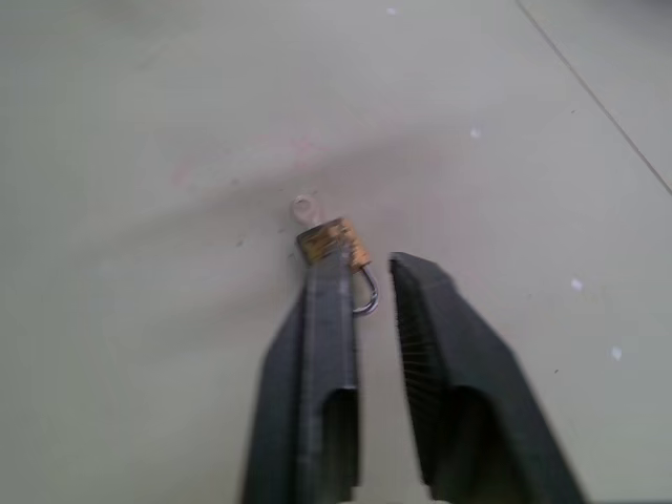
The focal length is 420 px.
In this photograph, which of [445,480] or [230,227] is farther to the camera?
[230,227]

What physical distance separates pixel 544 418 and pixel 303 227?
0.130 m

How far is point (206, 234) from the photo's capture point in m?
0.168

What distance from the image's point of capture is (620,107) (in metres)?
0.255

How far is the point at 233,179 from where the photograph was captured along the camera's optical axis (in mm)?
180

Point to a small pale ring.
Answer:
[303, 210]

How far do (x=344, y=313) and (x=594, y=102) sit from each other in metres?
0.261

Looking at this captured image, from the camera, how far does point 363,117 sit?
0.687 ft

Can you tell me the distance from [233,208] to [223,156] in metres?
0.026

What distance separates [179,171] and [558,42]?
0.250 meters

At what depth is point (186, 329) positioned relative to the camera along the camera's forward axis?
147 millimetres

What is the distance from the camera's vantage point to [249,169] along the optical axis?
18.4 centimetres

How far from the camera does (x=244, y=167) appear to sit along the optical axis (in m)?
0.184

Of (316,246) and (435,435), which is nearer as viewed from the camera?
(435,435)

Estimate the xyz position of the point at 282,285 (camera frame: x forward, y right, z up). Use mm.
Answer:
(165, -19, -13)

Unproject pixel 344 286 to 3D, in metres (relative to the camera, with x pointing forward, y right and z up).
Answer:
(0.079, 0.003, -0.007)

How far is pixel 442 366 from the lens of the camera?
0.063 metres

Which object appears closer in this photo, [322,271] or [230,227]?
[322,271]
